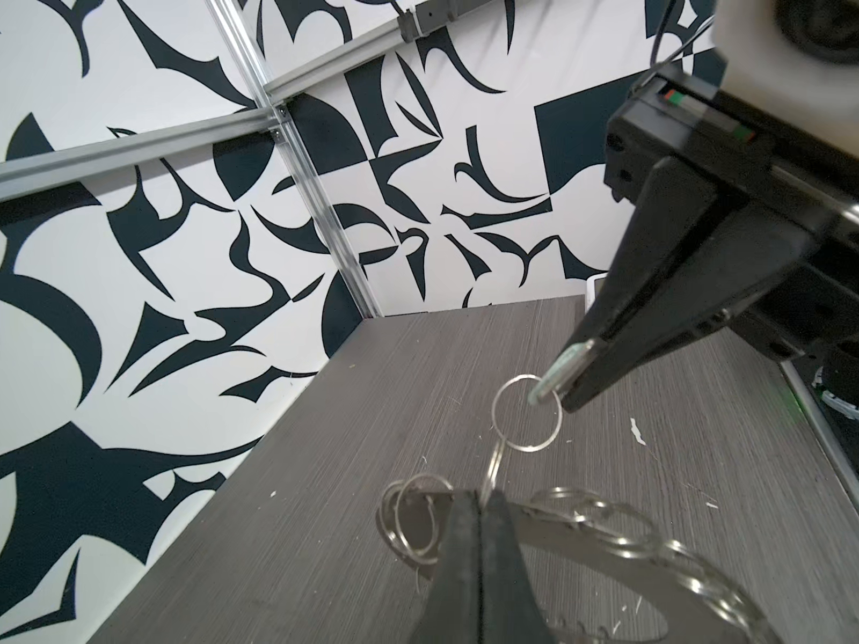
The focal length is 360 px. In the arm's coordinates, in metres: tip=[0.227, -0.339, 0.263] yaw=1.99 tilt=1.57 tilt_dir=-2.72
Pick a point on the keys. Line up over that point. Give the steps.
Keys: pixel (560, 368)
Going straight down, the gripper lands: below the picture
Offset right in the picture ≈ 0.033 m
Offset up in the picture ≈ 0.036 m
Picture right, in the arm's axes = (cos(yaw), sin(yaw)) = (cos(1.99), sin(1.99)) = (-0.407, 0.913)
Picture up, in the arm's axes = (-sin(yaw), cos(yaw)) = (-0.913, -0.407)
Move = offset right × picture right + offset up × picture up = 0.033 × (-0.407, 0.913) + 0.036 × (-0.913, -0.407) = (-0.046, 0.015) m
Goal = tip + move = (0.227, -0.339) + (-0.046, 0.015) = (0.181, -0.324) m
Length of the move = √((-0.046)² + 0.015²) = 0.048 m
Lined up before moving (within 0.02 m)? 0.048 ≥ 0.02, so no
